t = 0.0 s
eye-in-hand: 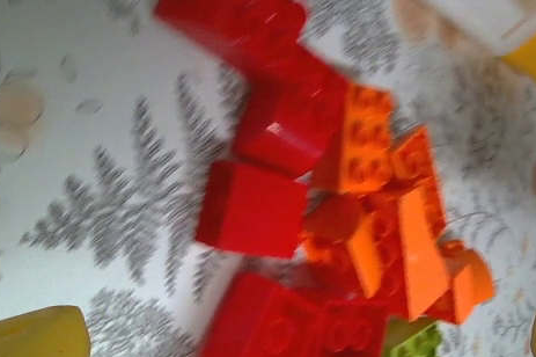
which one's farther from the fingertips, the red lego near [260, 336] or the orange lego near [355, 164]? the orange lego
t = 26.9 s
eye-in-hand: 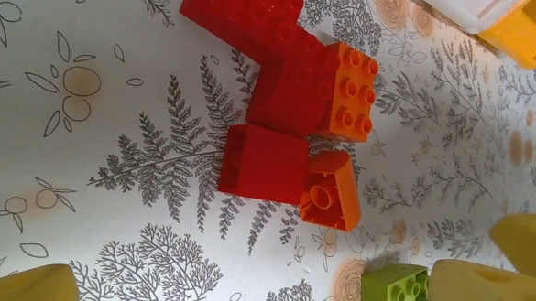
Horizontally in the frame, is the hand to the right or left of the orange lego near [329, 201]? left
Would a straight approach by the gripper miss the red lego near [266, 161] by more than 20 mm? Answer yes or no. no
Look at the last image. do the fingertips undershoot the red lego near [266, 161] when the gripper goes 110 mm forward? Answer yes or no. no
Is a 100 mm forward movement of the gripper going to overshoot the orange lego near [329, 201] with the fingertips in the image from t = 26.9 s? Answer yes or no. yes
